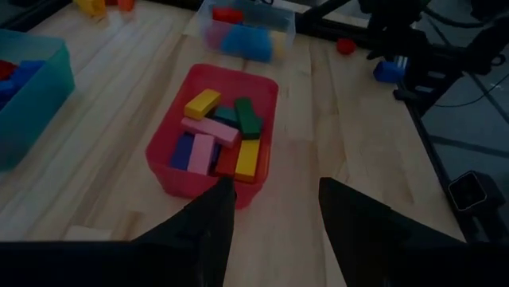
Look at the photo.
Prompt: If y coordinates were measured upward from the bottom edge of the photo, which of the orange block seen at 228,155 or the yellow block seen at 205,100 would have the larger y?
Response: the yellow block

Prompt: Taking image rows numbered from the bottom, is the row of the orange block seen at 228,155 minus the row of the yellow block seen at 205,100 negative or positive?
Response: negative

